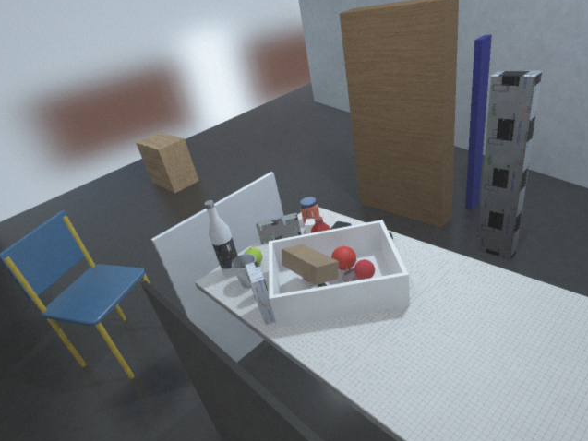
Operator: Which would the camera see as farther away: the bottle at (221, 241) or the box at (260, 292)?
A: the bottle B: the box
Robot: A
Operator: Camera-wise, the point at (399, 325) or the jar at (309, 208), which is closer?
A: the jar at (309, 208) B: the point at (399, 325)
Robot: B
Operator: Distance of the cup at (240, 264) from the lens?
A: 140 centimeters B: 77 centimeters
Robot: A
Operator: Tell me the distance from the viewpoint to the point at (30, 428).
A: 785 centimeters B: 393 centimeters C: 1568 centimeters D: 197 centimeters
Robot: D
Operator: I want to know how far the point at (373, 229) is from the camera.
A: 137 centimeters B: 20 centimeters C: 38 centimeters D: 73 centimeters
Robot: A
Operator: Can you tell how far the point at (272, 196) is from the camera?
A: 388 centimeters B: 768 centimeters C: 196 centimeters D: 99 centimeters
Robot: C
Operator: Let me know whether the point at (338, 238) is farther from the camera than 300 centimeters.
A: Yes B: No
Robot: B
